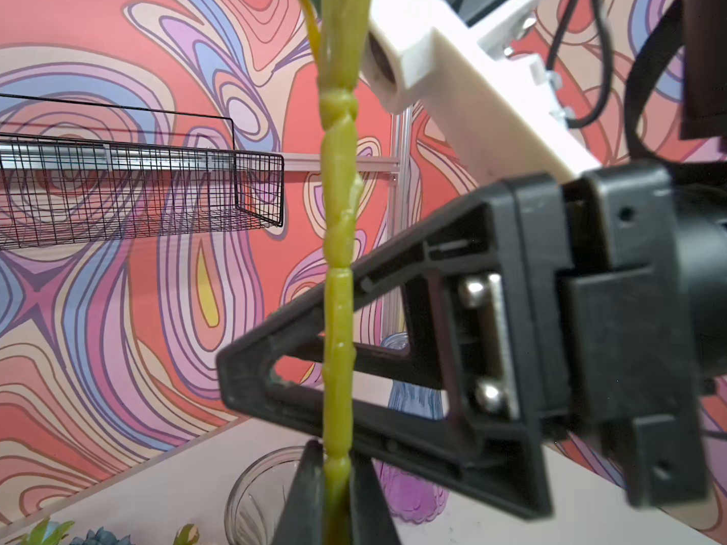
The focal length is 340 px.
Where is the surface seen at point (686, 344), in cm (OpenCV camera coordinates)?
(6.6, 1.4, 7.6)

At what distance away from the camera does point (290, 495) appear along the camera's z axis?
7.3cm

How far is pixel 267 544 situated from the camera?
41.9cm

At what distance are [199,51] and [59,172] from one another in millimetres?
265

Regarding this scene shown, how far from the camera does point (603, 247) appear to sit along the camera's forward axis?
77 millimetres

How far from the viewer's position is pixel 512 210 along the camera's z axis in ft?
0.254

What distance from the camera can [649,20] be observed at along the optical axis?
0.488m

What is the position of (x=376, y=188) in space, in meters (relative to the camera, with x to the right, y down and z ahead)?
(0.027, -0.186, 0.812)

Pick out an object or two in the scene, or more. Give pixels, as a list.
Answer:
- clear glass vase [249, 501]
- purple glass vase [412, 491]

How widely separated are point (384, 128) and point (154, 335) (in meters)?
0.618

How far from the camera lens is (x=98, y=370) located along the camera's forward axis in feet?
1.594

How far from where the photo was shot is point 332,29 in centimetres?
6.3

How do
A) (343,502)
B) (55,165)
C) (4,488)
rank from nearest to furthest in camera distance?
(343,502) → (55,165) → (4,488)

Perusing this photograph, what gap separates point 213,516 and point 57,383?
0.286m

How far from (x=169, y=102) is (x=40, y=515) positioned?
1.944ft

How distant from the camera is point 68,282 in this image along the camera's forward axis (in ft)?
1.455

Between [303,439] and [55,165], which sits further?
[303,439]

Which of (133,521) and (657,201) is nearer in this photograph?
(657,201)
